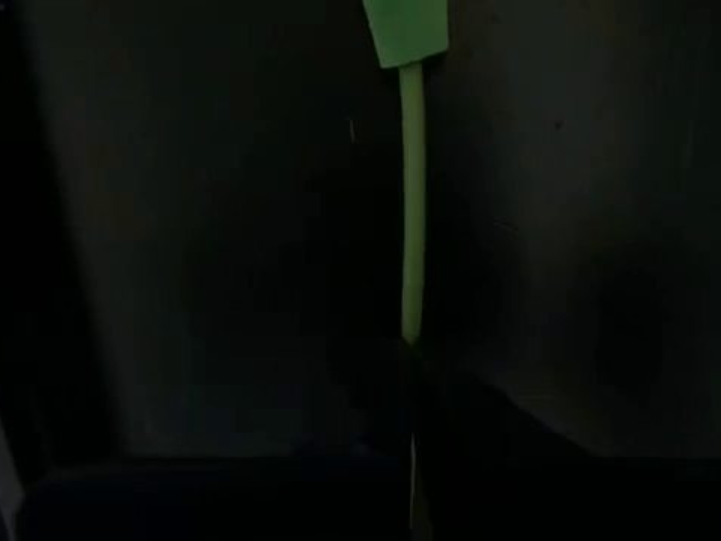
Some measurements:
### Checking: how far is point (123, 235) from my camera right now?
Approximately 3.8 inches.

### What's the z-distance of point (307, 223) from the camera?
Close to 3.6 inches.

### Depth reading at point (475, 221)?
3.5 inches from the camera.

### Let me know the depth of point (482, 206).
Looks like 3.4 inches.

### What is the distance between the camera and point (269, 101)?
3.4 inches, roughly.

